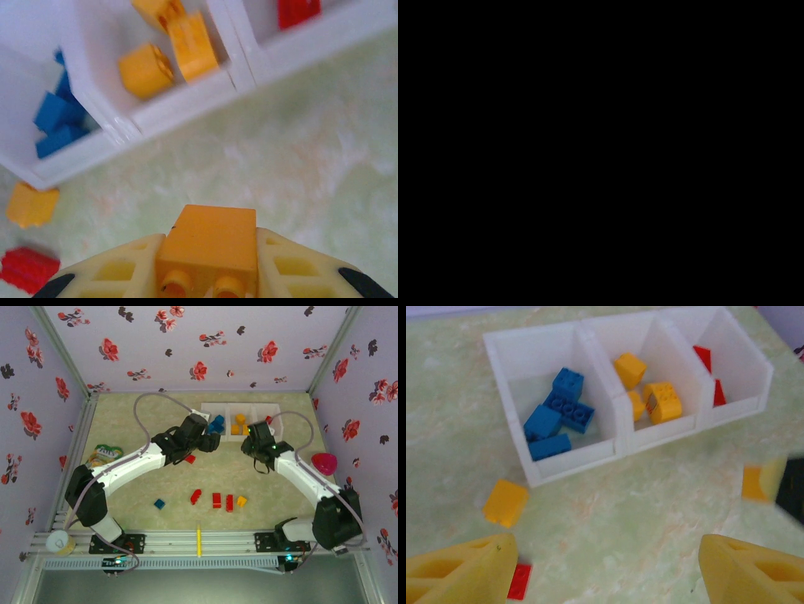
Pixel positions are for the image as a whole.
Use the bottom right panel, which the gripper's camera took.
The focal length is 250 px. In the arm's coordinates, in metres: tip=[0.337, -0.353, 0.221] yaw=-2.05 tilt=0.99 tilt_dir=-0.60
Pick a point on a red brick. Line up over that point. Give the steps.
Red brick: at (519, 580)
Spot straight below the gripper: (573, 561)
Offset right in the picture ≈ -0.053 m
Offset up in the picture ≈ -0.021 m
Picture right, in the arm's axes = (cos(yaw), sin(yaw)) = (cos(-2.05), sin(-2.05)) = (-0.461, -0.887)
Picture up, in the arm's axes = (-sin(yaw), cos(yaw)) = (0.887, -0.461)
Move = offset right · picture right + offset up · picture up = -0.053 · (-0.461, -0.887) + (-0.021) · (0.887, -0.461) = (0.006, 0.057) m
Goal = tip + move = (0.337, -0.353) + (0.006, 0.057) = (0.343, -0.296) m
Distance to move = √(0.006² + 0.057²) = 0.057 m
Already lined up (within 0.02 m)? 0.057 ≥ 0.02, so no
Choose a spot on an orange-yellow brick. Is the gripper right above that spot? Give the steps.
Orange-yellow brick: at (506, 501)
Spot straight below the gripper: (573, 561)
Offset right in the picture ≈ -0.077 m
Offset up in the picture ≈ 0.052 m
Picture right, in the arm's axes = (cos(yaw), sin(yaw)) = (cos(-2.05), sin(-2.05)) = (-0.461, -0.887)
Picture up, in the arm's axes = (-sin(yaw), cos(yaw)) = (0.887, -0.461)
Move = offset right · picture right + offset up · picture up = -0.077 · (-0.461, -0.887) + 0.052 · (0.887, -0.461) = (0.082, 0.044) m
Goal = tip + move = (0.337, -0.353) + (0.082, 0.044) = (0.419, -0.309) m
Distance to move = √(0.082² + 0.044²) = 0.093 m
Lined up (within 0.02 m)? 0.093 ≥ 0.02, so no
